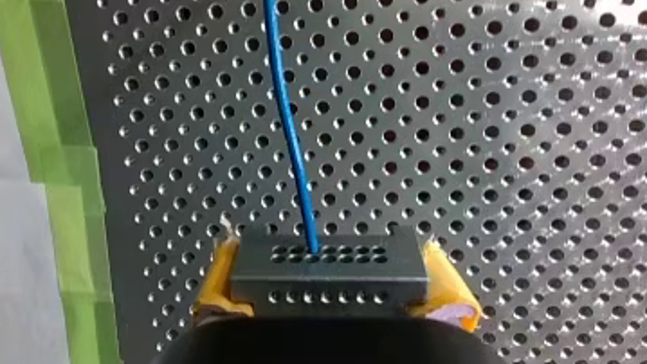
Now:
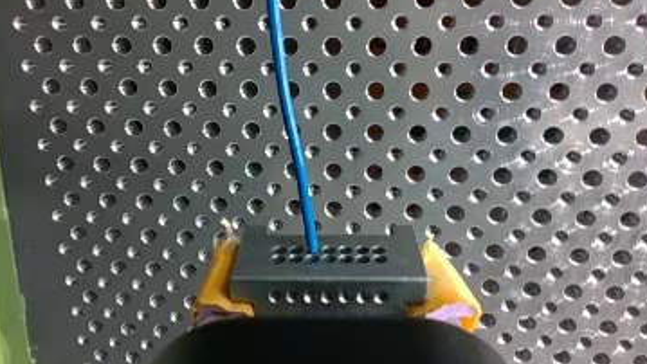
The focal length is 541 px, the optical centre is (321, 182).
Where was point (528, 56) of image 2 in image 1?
[500, 171]
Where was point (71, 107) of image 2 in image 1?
[165, 217]
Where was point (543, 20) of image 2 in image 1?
[509, 145]
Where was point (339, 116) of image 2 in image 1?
[365, 216]
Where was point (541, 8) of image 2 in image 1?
[506, 138]
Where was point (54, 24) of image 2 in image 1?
[155, 160]
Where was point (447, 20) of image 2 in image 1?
[440, 147]
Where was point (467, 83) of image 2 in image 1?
[458, 190]
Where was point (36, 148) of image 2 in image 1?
[138, 248]
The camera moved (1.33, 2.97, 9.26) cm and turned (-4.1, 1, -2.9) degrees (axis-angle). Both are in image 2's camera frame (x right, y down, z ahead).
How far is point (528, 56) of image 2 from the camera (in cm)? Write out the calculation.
Same point in image 1: (500, 171)
Lens distortion: small
Without the rotation = (500, 171) rotated by (4.1, -1, 2.9) degrees = (491, 141)
Parallax in y = 141 - 56 = 85 px
Pixels from centre = 141 - 182 = -41 px
Depth = (focal length · move down - pixels from centre · move ahead) / parallax = (541 · 2.97 - (-41) · 9.26) / 85 = (1606.77 - (-379.66)) / 85 = 1986.43 / 85 = 23.4 cm
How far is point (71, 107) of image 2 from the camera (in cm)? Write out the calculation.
Same point in image 1: (165, 217)
Lens distortion: small
Without the rotation = (165, 217) rotated by (4.1, -1, 2.9) degrees = (154, 170)
Parallax in x = 154 - 71 = 83 px
Pixels from centre = 154 - 321 = -167 px
Depth = (focal length · move right - pixels from centre · move ahead) / parallax = (541 · 1.33 - (-167) · 9.26) / 83 = (719.53 - (-1546.42)) / 83 = 2265.95 / 83 = 27.3 cm
